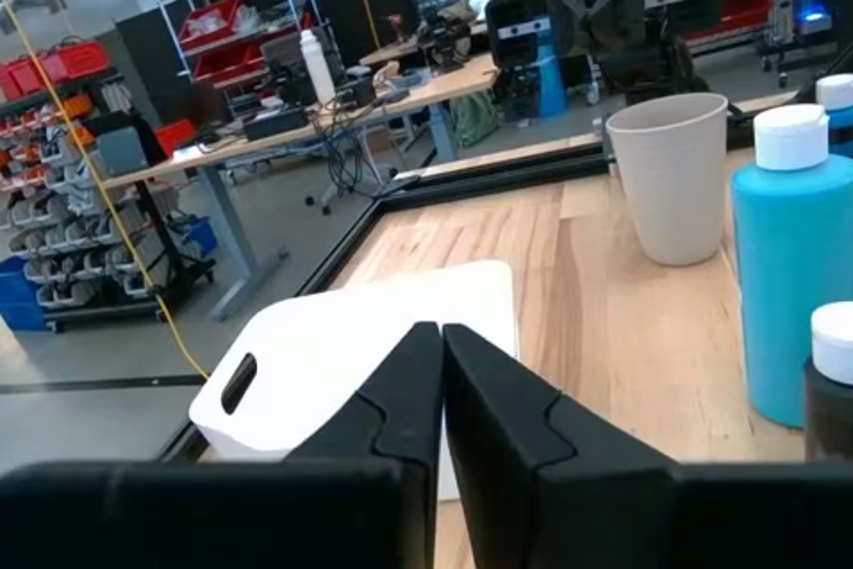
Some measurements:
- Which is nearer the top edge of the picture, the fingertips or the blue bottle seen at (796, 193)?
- the blue bottle seen at (796, 193)
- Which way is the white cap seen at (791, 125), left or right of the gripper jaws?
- right
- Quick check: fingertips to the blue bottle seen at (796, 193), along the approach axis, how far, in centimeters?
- 14 cm
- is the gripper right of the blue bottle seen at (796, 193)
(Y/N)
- N
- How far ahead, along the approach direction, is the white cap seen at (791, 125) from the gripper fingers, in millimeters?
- 148 mm
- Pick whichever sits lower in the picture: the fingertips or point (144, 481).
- point (144, 481)
